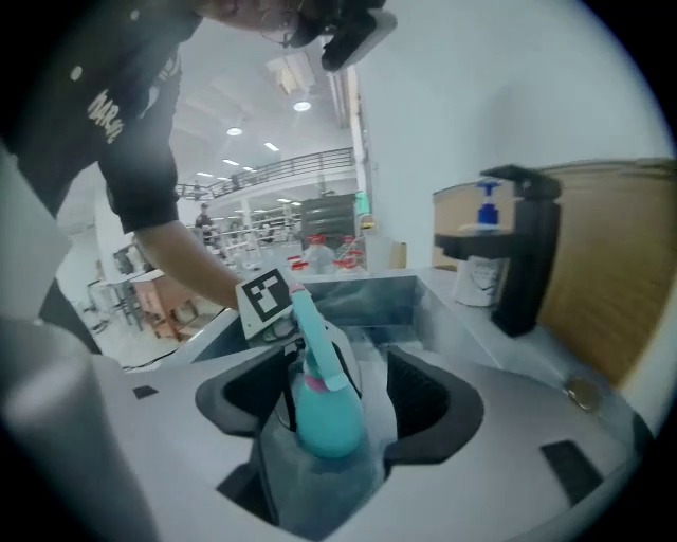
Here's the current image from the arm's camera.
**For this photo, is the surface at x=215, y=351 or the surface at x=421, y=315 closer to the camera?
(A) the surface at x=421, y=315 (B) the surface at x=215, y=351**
B

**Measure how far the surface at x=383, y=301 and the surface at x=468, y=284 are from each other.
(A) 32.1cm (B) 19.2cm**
B

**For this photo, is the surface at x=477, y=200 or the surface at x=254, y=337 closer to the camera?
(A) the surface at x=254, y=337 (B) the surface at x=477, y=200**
A

